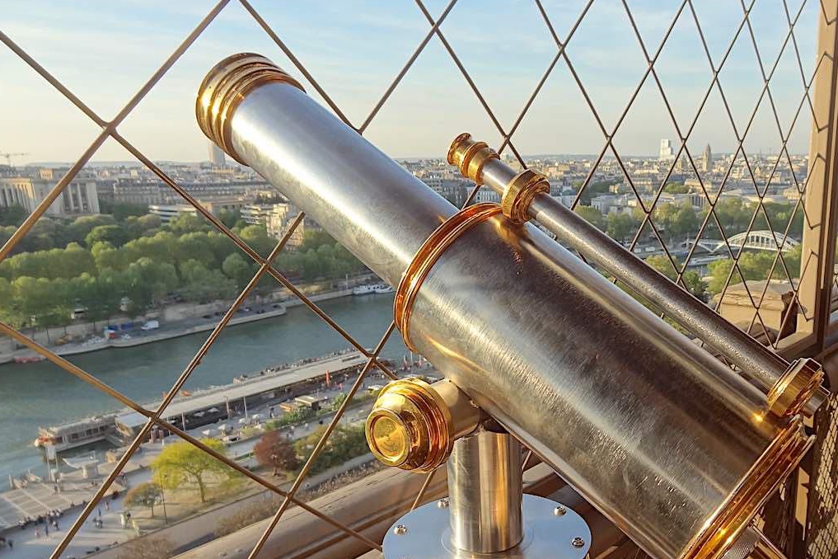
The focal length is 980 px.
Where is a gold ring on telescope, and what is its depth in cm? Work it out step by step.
Pixel: (431, 260)
Endpoints: (395, 323), (474, 204)
Size in the image = sqrt((474 - 395)^2 + (323 - 204)^2) = 143 px
Real size: about 14.1 cm
Distance = focal length * real size / size in the image = 980 * 14.1 / 143 = 96.6 cm
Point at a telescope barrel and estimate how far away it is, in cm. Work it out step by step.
Pixel: (531, 332)
Endpoints: (210, 75), (754, 514)
Size in the image = sqrt((754 - 210)^2 + (514 - 75)^2) = 699 px
Real size: about 65.8 cm
Distance = focal length * real size / size in the image = 980 * 65.8 / 699 = 92.3 cm
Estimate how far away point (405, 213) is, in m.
0.996
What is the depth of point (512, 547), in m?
0.995
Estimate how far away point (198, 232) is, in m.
1.342
